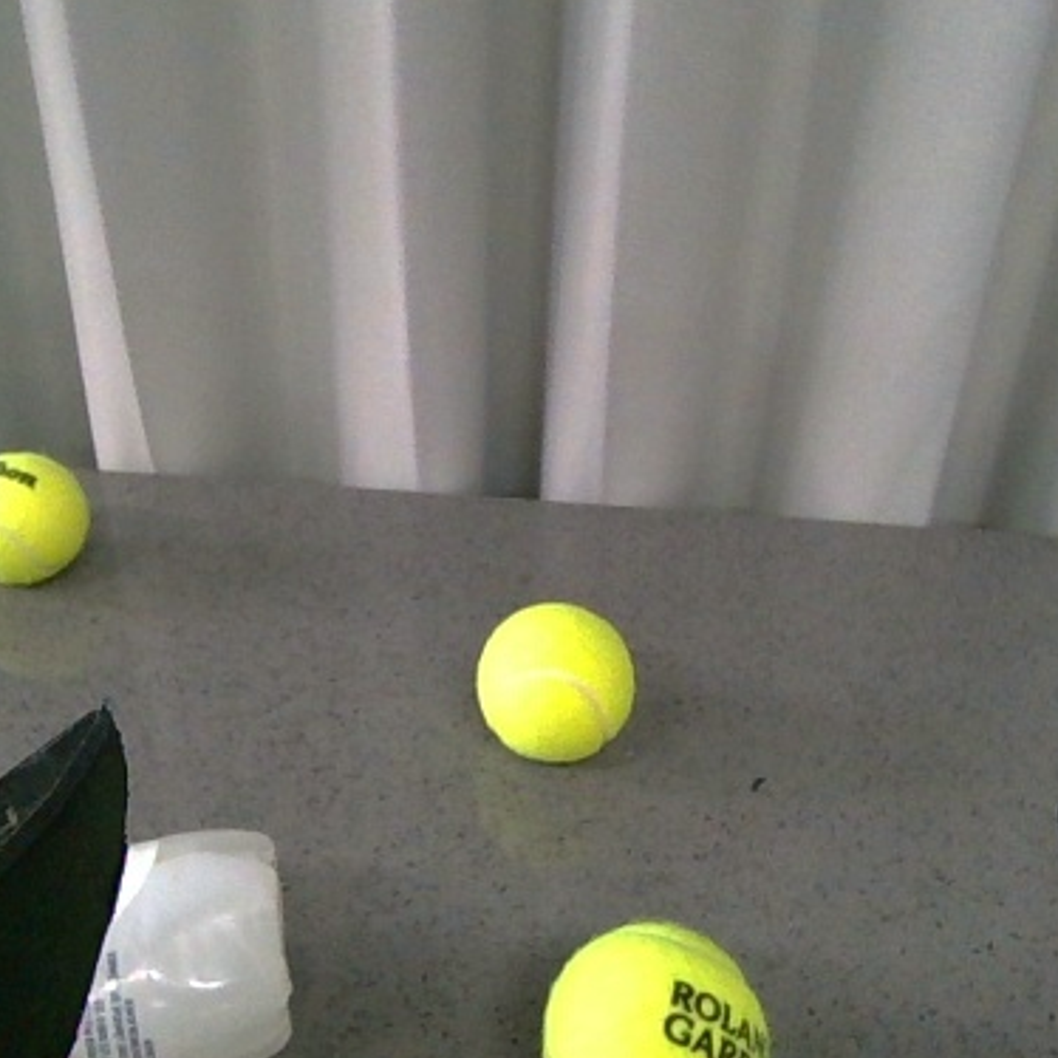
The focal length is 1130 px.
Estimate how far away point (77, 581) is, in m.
0.613
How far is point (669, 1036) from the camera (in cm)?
31.5
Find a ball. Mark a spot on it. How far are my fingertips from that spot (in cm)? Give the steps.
Where the fingertips would meet: pixel (573, 750), depth: about 10.0 cm
Ball: pixel (657, 1056), depth: about 31.3 cm
Ahead = object depth - fingertip depth = 31.3 - 10.0 = 21.3 cm
Right of the fingertips: about 4.0 cm
Down from the fingertips: about 13.4 cm
Total distance = sqrt(ahead^2 + right^2 + down^2) = sqrt(21.3^2 + 4.0^2 + 13.4^2) = 25.5 cm
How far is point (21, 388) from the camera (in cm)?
73.6
